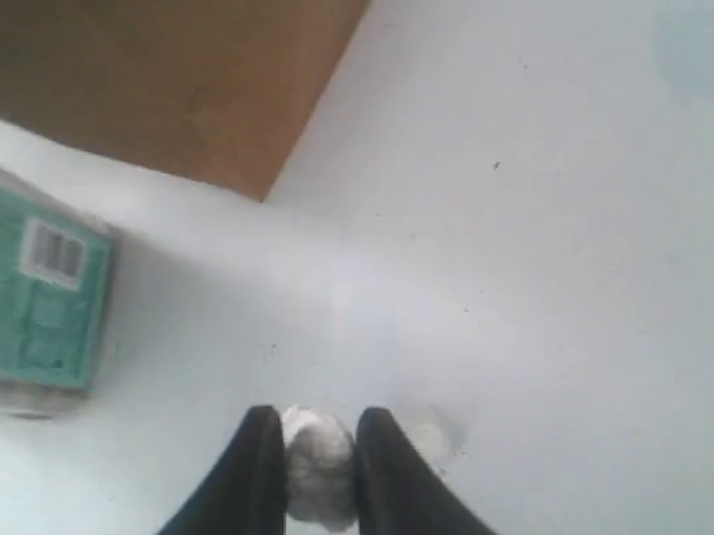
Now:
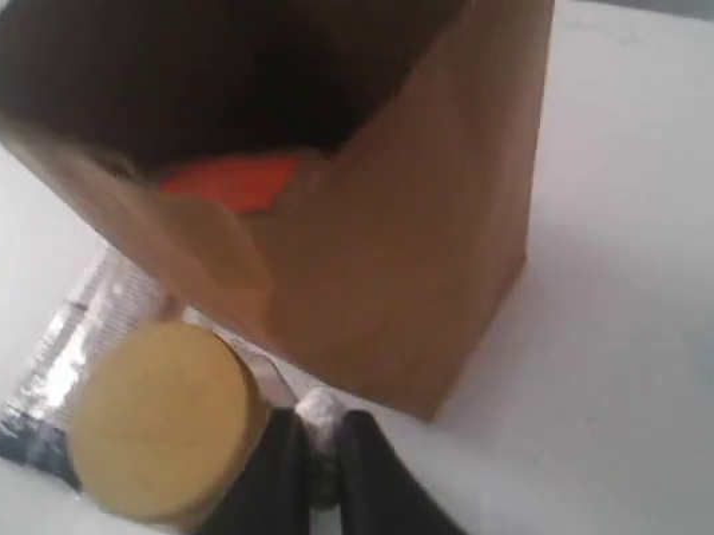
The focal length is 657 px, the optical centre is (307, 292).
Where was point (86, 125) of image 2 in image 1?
out of view
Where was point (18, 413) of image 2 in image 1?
out of view
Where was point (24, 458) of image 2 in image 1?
out of view
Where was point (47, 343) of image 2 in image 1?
out of view
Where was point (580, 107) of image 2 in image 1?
out of view
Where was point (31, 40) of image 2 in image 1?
out of view
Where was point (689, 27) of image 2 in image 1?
out of view
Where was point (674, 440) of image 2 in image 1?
[648, 172]
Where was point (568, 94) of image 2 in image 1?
out of view
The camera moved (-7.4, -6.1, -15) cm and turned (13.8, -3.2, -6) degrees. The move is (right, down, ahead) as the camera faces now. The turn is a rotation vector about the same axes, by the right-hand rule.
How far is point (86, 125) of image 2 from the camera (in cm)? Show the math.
In image 1: out of view, so can't triangulate
Depth: about 34.4 cm
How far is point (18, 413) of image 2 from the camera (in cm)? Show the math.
In image 1: out of view, so can't triangulate
Depth: about 51.1 cm
